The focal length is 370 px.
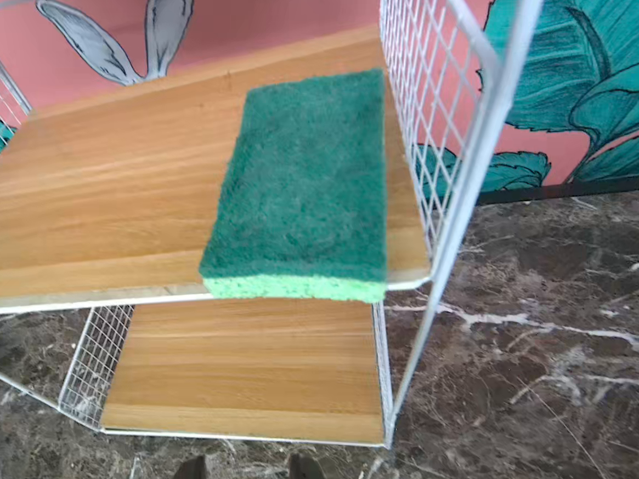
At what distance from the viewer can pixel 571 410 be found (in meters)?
0.359

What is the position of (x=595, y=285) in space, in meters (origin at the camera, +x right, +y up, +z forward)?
(0.267, -0.045, 0.430)

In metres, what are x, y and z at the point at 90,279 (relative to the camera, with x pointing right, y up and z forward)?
(-0.114, -0.019, 0.166)

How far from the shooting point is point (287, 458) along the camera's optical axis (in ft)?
1.112

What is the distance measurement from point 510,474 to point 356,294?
0.296 meters

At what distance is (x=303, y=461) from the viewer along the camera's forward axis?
0.088m

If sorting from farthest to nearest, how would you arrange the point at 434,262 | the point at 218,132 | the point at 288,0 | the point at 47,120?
the point at 288,0 > the point at 47,120 > the point at 218,132 > the point at 434,262

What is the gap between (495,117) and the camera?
100mm

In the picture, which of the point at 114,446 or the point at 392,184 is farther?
the point at 114,446

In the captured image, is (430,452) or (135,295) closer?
(135,295)

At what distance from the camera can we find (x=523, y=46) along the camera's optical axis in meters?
0.087

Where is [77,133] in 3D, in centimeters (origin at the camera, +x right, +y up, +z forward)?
(-18.0, 7.4, 25.1)

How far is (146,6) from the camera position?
361 mm

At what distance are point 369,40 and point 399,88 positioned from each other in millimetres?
67

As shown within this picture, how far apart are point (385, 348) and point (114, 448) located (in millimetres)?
297

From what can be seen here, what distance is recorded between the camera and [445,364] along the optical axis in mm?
388

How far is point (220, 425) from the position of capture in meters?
0.343

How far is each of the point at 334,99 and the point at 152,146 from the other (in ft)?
0.392

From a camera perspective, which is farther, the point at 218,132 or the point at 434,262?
the point at 218,132

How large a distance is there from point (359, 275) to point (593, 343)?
14.42 inches

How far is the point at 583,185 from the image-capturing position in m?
0.523

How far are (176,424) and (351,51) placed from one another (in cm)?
34.3

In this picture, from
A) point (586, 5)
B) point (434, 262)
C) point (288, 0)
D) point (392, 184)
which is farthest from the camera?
point (586, 5)
